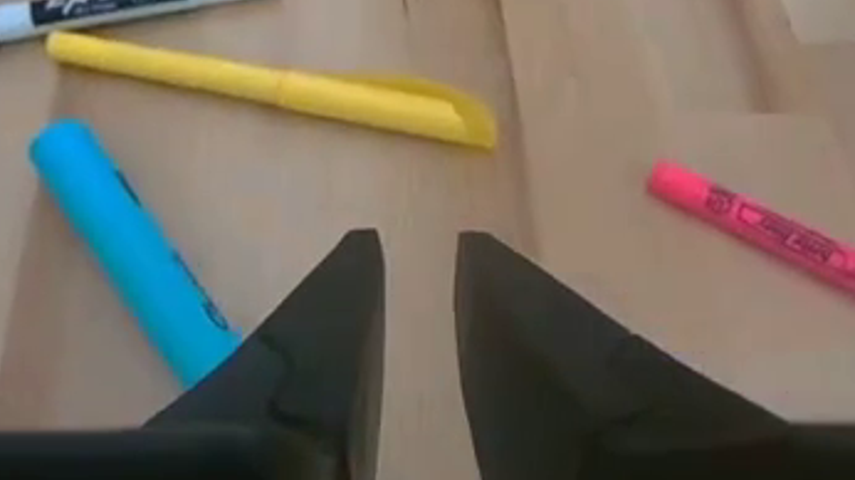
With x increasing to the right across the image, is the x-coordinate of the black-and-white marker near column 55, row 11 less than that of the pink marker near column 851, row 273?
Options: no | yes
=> yes
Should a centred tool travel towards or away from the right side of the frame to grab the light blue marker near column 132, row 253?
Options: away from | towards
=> away from
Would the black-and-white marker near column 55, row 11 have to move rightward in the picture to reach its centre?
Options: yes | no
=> yes
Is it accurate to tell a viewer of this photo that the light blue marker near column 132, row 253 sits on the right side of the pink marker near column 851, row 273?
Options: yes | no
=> no
